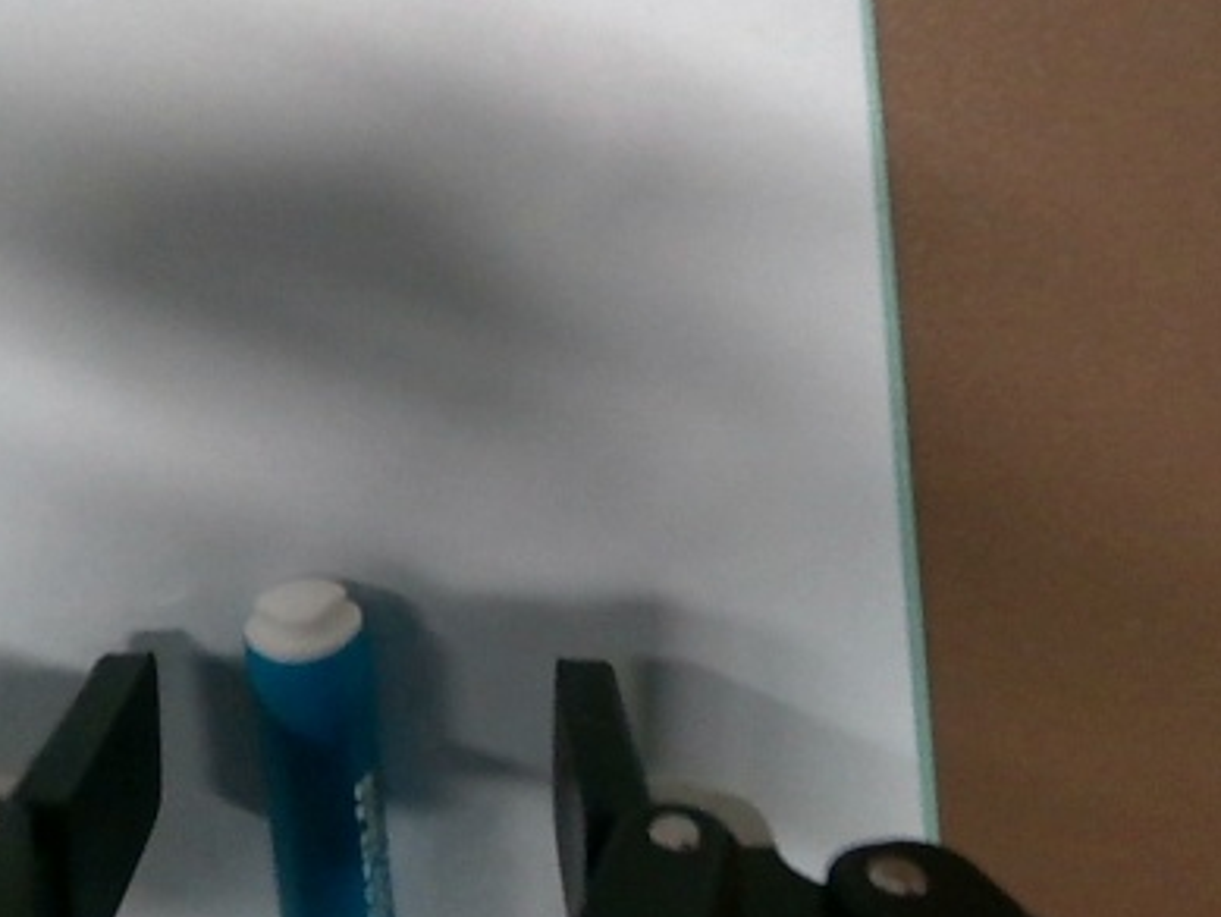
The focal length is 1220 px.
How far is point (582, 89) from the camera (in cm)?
15.3
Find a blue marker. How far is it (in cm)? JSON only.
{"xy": [328, 786], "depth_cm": 15.7}
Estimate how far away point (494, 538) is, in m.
0.164
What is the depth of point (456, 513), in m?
0.163
